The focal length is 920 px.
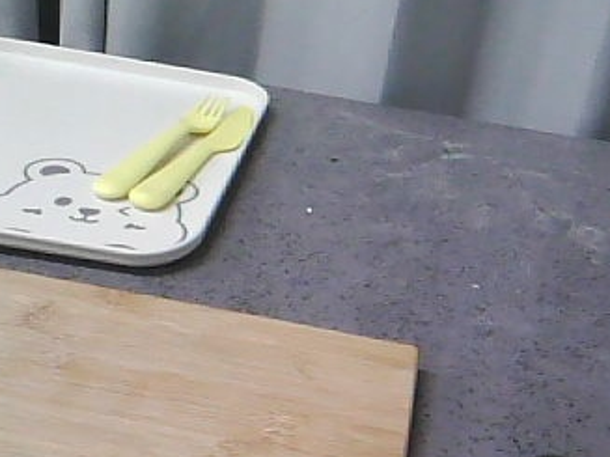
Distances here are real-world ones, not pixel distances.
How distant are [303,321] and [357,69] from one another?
33.6 cm

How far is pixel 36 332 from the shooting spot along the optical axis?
41.0cm

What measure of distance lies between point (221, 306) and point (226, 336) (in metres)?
0.051

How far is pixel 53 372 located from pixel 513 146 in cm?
42.1

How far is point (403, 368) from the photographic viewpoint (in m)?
0.412

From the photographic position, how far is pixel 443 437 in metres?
0.399

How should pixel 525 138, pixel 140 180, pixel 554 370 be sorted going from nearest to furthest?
pixel 554 370
pixel 140 180
pixel 525 138

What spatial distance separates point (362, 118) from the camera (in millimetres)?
706

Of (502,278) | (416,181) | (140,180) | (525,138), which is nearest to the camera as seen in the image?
(502,278)

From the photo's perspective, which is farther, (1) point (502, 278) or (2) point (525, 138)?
(2) point (525, 138)

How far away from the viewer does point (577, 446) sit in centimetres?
40.1

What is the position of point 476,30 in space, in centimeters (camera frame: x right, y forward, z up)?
(13.5, 72.9, 15.5)

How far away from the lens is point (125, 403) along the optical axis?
0.374 meters

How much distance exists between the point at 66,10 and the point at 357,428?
505 mm

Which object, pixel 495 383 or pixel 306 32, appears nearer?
pixel 495 383

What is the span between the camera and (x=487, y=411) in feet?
1.369

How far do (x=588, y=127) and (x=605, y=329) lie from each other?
286 millimetres

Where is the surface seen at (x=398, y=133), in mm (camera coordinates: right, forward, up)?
(70, 689, 71)

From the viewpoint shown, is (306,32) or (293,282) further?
(306,32)

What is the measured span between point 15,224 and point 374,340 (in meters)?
0.211

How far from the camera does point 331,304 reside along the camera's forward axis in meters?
0.481

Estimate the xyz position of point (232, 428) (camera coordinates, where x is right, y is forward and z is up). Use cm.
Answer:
(-2.9, 36.8, -8.0)

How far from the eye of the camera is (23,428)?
35.8 centimetres
